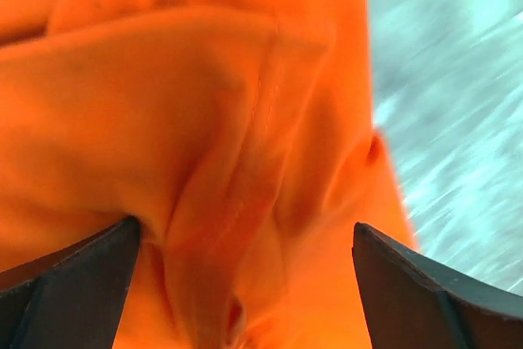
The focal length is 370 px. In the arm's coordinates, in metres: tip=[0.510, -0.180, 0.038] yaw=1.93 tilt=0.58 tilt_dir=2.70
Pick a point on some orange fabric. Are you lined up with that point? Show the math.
Orange fabric: at (185, 92)
Where the gripper would land: (239, 222)
Gap right in the image ≈ -0.015 m
Gap up in the image ≈ 0.053 m
Image right, in the arm's axes = (cos(yaw), sin(yaw)) = (cos(1.93), sin(1.93)) = (-0.352, 0.936)
Image up, in the arm's axes = (-sin(yaw), cos(yaw)) = (-0.936, -0.352)
Move = gap right · image right + gap up · image up = -0.015 · (-0.352, 0.936) + 0.053 · (-0.936, -0.352) = (-0.044, -0.033) m
Target = tip + move = (0.510, -0.180) + (-0.044, -0.033) = (0.466, -0.213) m
Length of the move = √((-0.044)² + (-0.033)²) = 0.055 m
Lined up (within 0.02 m)? 0.055 ≥ 0.02, so no
